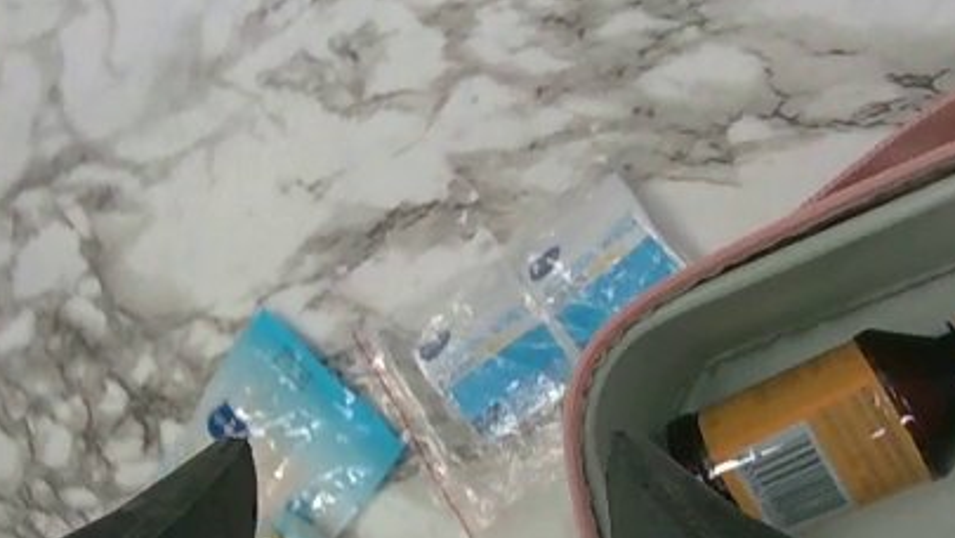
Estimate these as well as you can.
<question>sideways move needed to align with the brown bottle at (871, 418) in cm? A rough figure will do.</question>
<answer>11 cm right</answer>
<question>what is distance of the brown bottle at (871, 418) to the camera
Give it in cm. A rough figure will do.</question>
<answer>About 24 cm</answer>
